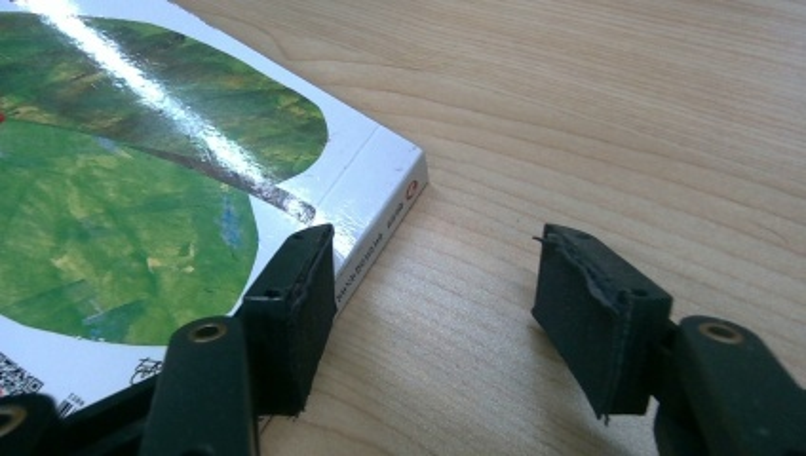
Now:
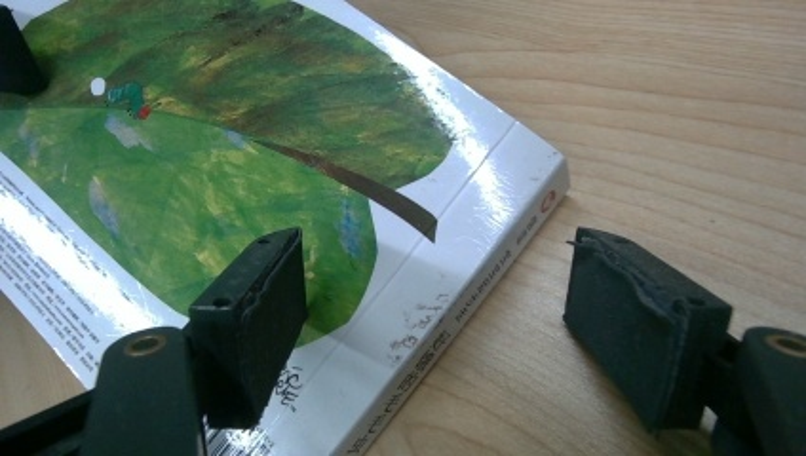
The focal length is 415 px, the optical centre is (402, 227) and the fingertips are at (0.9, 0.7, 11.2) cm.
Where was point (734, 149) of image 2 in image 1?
[535, 162]
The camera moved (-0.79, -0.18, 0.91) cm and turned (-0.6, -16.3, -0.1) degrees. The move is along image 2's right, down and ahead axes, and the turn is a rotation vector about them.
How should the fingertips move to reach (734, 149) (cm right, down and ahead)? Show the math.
Match in image 1: (535, 162)
Lens distortion: small
Corrected for the turn = (535, 162) rotated by (0.6, 16.3, 0.1) degrees = (683, 148)
Shift in x = 683 - 734 = -51 px
Pixels from centre = 683 - 402 = 281 px
Depth = (focal length * move right - pixels from centre * move ahead) / shift = (415 * (-0.79) - 281 * 0.91) / (-51) = (-327.85 - 255.71) / (-51) = -583.56 / (-51) = 11.4 cm
Right of the camera = (x - centre x) * depth / focal length = (734 - 402) * 11.4 / 415 = 9.1 cm
Down from the camera = (y - centre y) * depth / focal length = (149 - 227) * 11.4 / 415 = -2.1 cm
From the fingertips = (right, down, depth) - fingertips = (9.1, -2.1, 11.4) - (0.9, 0.7, 11.2) = (8.2, -2.8, 0.2) cm
Between the fingers? no
